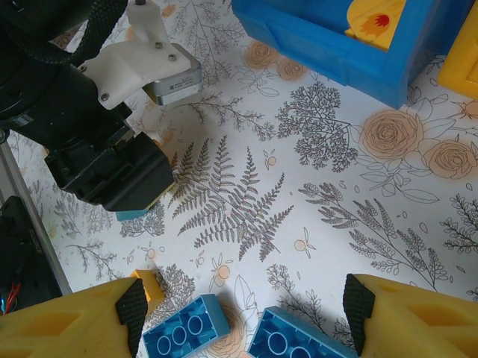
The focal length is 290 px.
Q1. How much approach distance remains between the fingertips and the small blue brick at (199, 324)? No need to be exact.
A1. around 82mm

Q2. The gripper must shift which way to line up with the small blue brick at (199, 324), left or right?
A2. left

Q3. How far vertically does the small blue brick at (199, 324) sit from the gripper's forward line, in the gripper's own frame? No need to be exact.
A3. down 120mm

